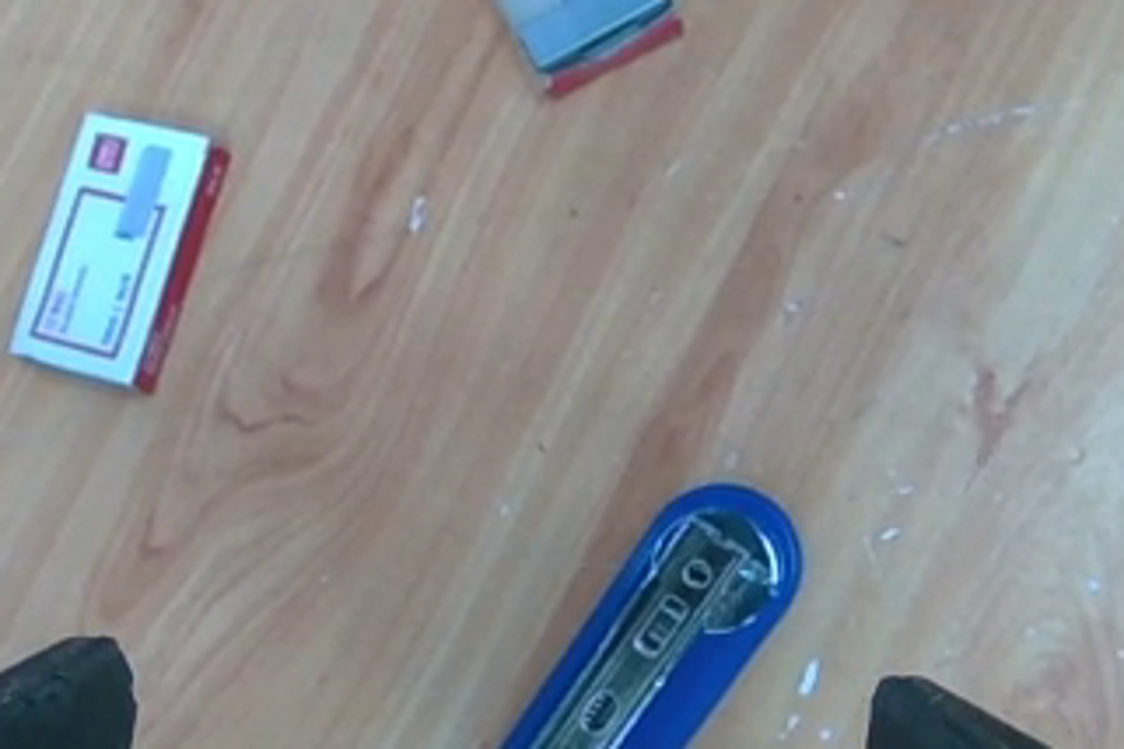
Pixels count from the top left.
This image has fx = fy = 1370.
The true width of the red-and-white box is 1.6 in.
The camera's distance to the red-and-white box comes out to 14.2 in.
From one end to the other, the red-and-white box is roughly 2.7 in.
